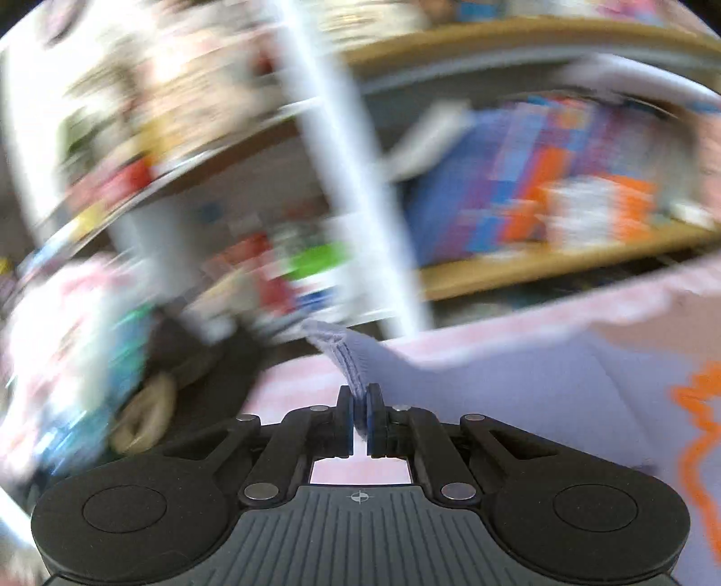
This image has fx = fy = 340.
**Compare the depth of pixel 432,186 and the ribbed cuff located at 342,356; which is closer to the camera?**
the ribbed cuff located at 342,356

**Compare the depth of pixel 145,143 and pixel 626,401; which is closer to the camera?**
pixel 626,401

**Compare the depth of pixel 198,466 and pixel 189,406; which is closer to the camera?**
pixel 198,466

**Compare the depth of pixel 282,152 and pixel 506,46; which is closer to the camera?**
pixel 506,46

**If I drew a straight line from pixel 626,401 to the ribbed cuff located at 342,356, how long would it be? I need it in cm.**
about 19.0 cm

